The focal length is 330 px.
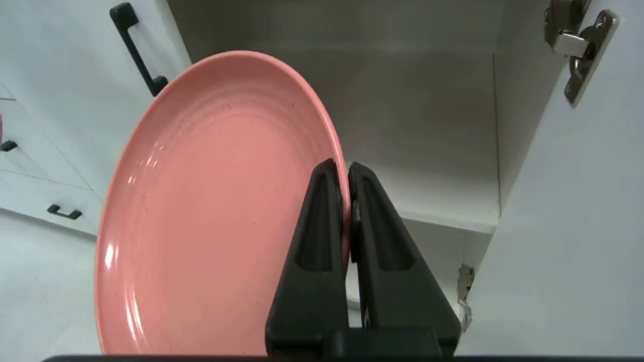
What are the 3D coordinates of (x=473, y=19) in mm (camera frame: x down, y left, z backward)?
(-336, -319, -663)

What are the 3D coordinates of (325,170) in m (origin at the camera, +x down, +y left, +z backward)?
(-0.004, -0.003, -0.117)

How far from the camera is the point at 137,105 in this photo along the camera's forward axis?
422 mm

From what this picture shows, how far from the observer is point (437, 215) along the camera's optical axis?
0.404m

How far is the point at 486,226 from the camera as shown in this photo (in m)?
0.388

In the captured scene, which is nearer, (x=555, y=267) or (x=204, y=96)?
(x=204, y=96)

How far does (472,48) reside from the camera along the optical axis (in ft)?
2.211

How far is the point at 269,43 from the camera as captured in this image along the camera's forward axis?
85.6 cm

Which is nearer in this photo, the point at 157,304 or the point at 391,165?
the point at 157,304

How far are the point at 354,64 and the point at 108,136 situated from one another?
1.606 ft

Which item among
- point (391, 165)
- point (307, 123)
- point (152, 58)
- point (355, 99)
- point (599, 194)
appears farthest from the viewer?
point (355, 99)

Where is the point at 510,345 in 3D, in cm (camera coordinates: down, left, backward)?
(16.1, -19.1, -32.0)

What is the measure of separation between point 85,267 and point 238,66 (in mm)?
1050

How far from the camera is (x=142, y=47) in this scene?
0.357 meters

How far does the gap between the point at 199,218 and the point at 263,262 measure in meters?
0.051

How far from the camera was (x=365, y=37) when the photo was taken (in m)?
0.763

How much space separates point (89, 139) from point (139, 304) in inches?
18.15

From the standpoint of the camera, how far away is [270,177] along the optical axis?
0.159m

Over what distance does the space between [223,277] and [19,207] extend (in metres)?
1.156

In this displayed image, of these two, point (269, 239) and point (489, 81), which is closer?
point (269, 239)

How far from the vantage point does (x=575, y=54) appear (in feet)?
0.693

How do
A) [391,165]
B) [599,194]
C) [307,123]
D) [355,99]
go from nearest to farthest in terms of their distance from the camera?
1. [307,123]
2. [599,194]
3. [391,165]
4. [355,99]

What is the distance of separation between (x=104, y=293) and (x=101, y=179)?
21.22 inches
